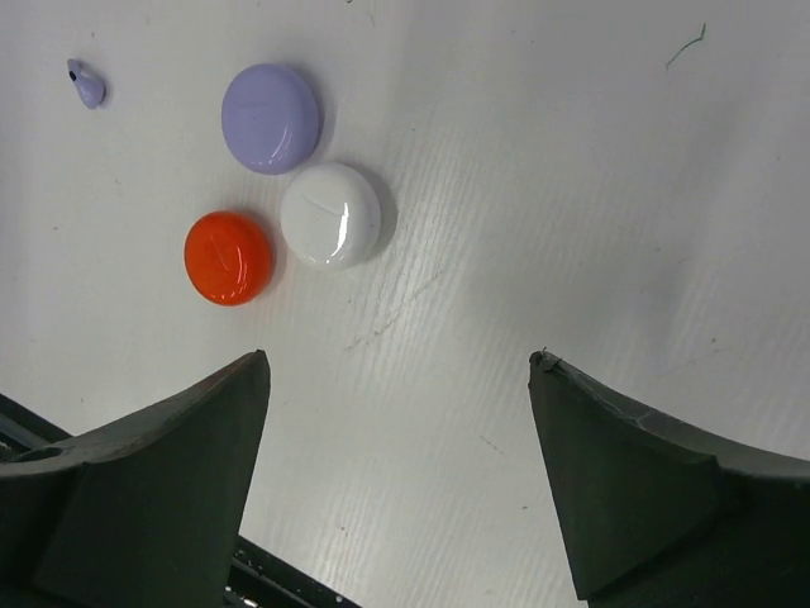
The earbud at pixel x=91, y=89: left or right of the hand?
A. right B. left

B

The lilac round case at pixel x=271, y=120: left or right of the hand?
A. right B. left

B

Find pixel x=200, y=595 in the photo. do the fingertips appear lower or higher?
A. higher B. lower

A

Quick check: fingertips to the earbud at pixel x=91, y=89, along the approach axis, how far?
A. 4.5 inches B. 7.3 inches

B

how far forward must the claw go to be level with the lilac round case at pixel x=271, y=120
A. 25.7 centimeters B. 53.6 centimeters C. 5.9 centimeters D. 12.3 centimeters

D

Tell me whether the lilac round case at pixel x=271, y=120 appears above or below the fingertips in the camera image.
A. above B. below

A

